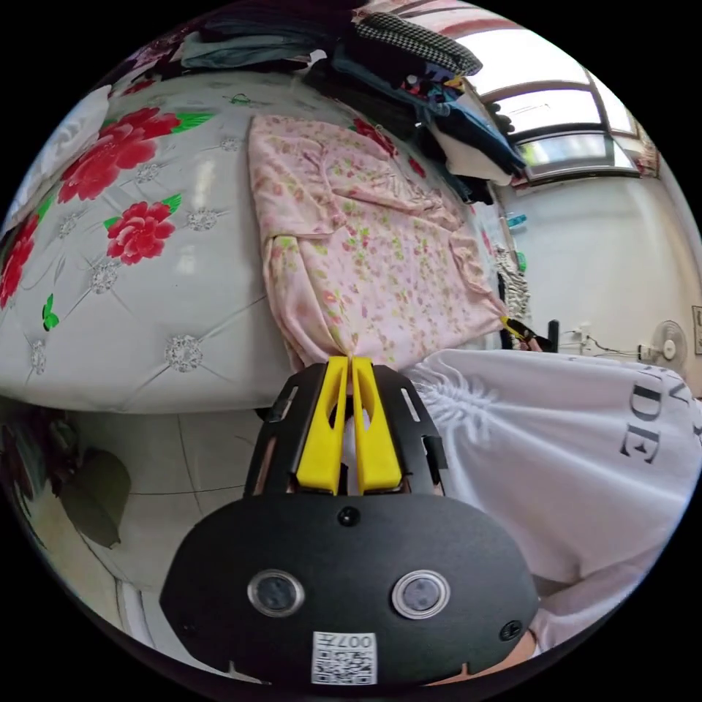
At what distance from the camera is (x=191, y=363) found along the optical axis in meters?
0.15

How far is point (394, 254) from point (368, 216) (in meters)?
0.08

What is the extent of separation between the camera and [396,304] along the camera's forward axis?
12.37 inches

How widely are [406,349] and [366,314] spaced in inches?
3.45

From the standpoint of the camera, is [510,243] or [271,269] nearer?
[271,269]

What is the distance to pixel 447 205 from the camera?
47.3 centimetres

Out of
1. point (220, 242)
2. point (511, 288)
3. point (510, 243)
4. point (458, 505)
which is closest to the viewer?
point (458, 505)

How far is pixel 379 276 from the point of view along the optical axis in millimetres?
294

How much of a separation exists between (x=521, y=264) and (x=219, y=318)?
6.989ft

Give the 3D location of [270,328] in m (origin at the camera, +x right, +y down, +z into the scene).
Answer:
(-0.084, -0.029, 0.197)

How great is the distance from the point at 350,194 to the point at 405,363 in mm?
270

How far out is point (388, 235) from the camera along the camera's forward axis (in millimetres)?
308

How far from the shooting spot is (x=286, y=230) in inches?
7.06

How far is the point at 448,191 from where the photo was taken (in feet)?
1.74

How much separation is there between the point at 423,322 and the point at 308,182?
28.5cm

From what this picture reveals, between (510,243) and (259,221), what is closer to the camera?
(259,221)

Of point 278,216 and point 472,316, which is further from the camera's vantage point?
point 472,316

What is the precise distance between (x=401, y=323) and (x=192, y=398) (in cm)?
29.1

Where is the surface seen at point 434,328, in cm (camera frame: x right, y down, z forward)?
(15.3, -5.4, 37.2)

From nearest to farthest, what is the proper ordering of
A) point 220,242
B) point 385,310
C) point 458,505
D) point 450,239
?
point 458,505 < point 220,242 < point 385,310 < point 450,239

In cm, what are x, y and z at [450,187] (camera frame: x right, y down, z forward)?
(34.0, -60.0, 53.5)

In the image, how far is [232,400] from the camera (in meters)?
0.18

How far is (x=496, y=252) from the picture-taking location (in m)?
0.87
